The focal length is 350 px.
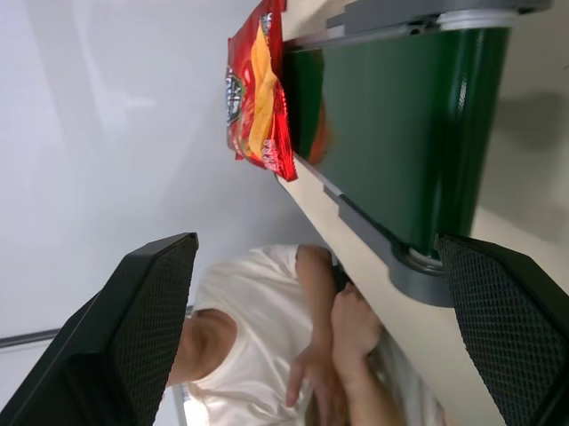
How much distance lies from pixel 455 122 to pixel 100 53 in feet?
2.998

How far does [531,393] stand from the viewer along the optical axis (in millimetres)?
63

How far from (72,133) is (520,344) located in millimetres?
979

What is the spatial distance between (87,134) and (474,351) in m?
0.957

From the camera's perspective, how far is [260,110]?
289 mm

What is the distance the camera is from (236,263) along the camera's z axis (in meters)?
0.869

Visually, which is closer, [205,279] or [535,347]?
[535,347]

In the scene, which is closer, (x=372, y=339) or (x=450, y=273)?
(x=450, y=273)

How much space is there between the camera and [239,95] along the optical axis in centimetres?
34.1

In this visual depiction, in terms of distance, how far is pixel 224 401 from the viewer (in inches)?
26.94

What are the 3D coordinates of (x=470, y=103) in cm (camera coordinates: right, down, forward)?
(5.5, -3.3, 10.3)

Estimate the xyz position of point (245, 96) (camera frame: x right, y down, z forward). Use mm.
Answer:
(-36, -109, 323)

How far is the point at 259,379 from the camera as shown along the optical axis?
2.255 ft

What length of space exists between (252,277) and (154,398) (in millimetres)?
777

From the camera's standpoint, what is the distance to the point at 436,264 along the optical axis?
12.3 cm

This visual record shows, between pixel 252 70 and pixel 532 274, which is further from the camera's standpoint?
pixel 252 70

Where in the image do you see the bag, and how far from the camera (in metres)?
(258, 92), 0.288 metres

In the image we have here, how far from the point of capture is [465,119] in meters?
0.105
